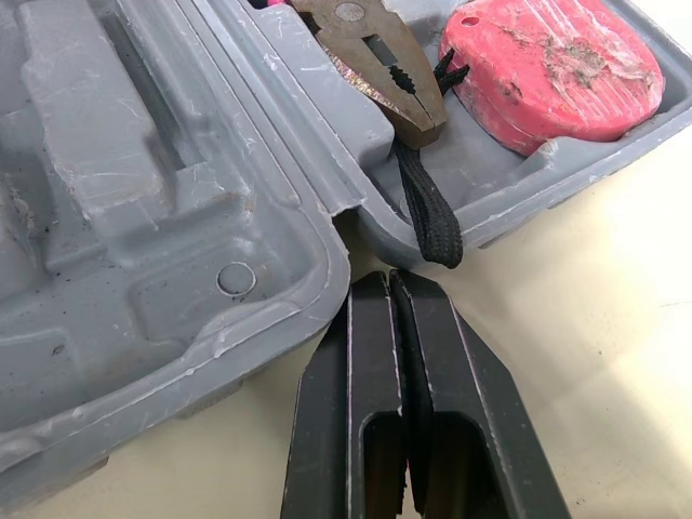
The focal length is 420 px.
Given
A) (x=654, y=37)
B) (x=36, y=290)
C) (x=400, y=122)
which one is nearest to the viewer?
(x=36, y=290)

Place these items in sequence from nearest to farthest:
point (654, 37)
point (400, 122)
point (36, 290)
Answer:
point (36, 290), point (400, 122), point (654, 37)

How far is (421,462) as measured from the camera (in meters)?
0.061

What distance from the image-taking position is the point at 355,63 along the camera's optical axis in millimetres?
110

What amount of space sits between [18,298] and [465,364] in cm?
8.5

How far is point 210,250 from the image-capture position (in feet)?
0.316

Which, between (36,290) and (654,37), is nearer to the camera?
(36,290)

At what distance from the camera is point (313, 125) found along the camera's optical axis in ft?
0.314

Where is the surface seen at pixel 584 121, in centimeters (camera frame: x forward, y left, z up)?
(10.6, -6.1, 3.4)

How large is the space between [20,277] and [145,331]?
2.6 centimetres

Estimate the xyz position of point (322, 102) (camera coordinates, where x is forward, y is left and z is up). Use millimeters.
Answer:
(101, 5, 37)

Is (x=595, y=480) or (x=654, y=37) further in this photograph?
(x=654, y=37)

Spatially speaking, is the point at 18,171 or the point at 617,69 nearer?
the point at 18,171

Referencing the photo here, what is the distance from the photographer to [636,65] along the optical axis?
0.116 meters

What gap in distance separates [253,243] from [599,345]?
9.1 cm

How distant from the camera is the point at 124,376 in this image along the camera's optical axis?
0.081m

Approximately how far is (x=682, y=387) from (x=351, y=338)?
94 mm

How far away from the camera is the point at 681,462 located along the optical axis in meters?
0.097

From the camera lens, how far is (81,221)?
0.092 m

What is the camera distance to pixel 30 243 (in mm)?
87

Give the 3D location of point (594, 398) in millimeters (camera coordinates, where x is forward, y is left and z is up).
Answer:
(102, -61, -34)

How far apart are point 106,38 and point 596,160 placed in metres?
0.126

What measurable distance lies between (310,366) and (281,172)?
43mm
